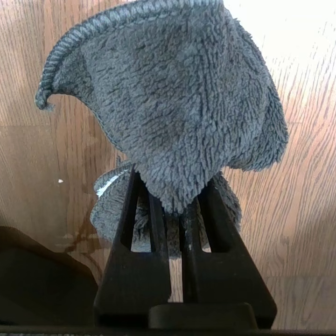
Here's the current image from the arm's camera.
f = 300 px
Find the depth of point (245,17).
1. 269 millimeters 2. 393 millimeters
2. 393 millimeters
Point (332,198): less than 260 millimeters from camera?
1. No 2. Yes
1. No
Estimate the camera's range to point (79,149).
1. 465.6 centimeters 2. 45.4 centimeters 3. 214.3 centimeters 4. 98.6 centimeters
2. 45.4 centimeters
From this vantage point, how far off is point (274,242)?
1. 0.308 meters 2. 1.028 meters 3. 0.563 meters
3. 0.563 meters
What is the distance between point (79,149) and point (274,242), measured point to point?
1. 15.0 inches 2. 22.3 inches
1. 15.0 inches
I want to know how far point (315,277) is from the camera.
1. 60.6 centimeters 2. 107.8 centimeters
1. 60.6 centimeters
